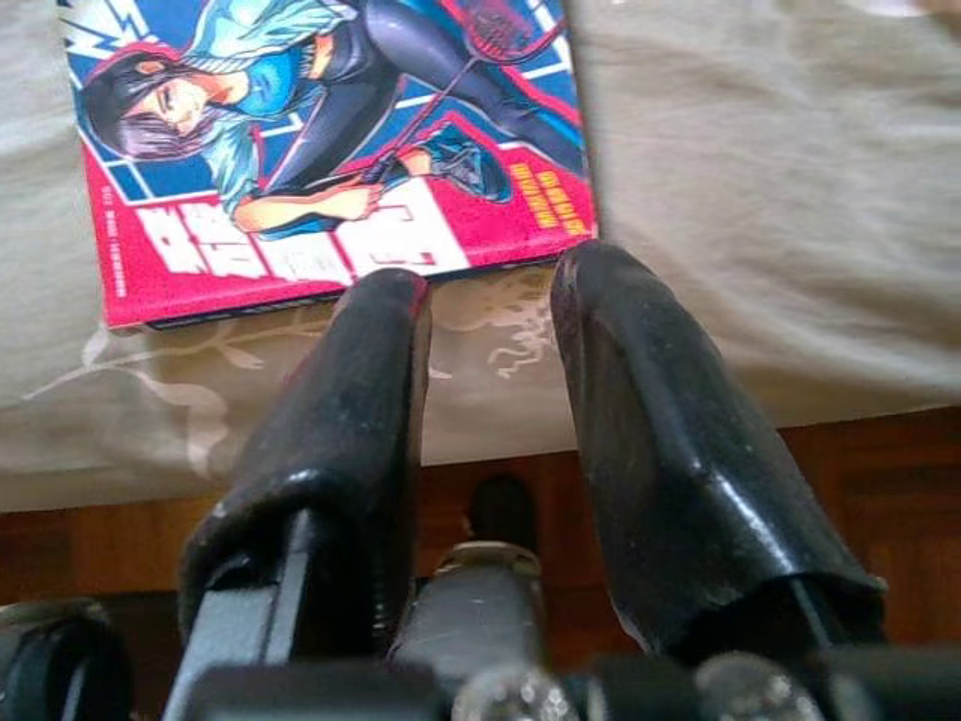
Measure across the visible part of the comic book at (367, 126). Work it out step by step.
Physical size ≈ 20.9 cm
Opposite edges: (86, 167), (575, 96)
Size in pixels = √((575 − 86)² + (167 − 96)²) = 494 px
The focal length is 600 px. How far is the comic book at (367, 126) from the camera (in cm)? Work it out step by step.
Depth = focal length × physical size ÷ size in pixels = 600 × 20.9 ÷ 494 = 25.4 cm
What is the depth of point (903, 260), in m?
0.234
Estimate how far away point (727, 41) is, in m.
0.238
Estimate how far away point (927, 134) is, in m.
0.229
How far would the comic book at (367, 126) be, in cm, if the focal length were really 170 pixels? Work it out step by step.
Depth = focal length × physical size ÷ size in pixels = 170 × 20.9 ÷ 494 = 7.2 cm
